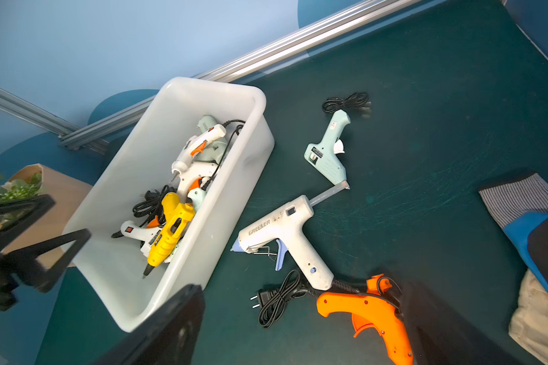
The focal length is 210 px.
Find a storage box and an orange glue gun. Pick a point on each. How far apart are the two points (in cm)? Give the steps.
Storage box: at (110, 261), depth ≈ 37.7 cm
Orange glue gun: at (372, 310), depth ≈ 29.1 cm
Difference in the image plane ≈ 43.9 cm
Depth difference = 37.7 − 29.1 = 8.6 cm
Straight-line distance = √(difference in the image plane² + depth difference²) = √(43.9² + 8.6²) = 44.7 cm
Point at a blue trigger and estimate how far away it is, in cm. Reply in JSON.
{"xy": [282, 249], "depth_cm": 36.9}
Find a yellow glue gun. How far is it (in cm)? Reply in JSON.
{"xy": [179, 212], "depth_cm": 38.6}
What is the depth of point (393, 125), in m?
0.410
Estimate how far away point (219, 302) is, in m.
0.388
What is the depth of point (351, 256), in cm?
34.6
